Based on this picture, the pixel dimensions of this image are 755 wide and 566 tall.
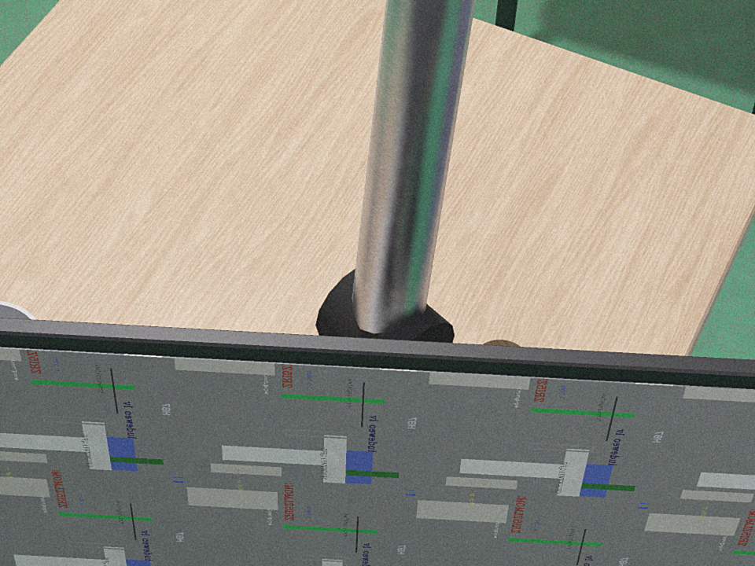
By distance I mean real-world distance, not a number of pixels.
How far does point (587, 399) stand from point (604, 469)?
4.9 centimetres

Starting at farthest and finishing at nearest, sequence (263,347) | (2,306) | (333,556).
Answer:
(2,306), (333,556), (263,347)

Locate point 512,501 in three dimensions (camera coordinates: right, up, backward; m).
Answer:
(0.056, -0.092, -0.729)

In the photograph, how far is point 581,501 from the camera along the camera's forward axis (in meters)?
0.73

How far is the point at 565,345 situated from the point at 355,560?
54.7cm

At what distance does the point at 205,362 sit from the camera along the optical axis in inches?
26.11

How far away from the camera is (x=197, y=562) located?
0.78 m

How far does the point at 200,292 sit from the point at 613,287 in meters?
0.31

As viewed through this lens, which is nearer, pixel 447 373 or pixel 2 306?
pixel 447 373

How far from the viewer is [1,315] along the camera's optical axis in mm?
1207

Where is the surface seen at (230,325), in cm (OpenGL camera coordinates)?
(-10.9, -3.1, -129.5)

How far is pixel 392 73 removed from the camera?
2.991 ft

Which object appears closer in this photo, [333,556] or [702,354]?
[333,556]

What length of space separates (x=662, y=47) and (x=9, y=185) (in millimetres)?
1426

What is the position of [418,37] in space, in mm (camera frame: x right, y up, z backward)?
(21, 125, -886)

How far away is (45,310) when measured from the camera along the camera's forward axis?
1.30m

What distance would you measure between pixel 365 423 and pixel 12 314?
57.0 cm

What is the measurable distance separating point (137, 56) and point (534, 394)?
2.879 ft

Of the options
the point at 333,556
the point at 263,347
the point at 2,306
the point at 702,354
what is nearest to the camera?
the point at 263,347

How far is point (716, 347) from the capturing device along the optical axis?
2230mm

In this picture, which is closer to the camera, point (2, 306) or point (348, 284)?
point (348, 284)

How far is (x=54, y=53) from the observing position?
4.830 ft

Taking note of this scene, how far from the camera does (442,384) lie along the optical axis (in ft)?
2.19
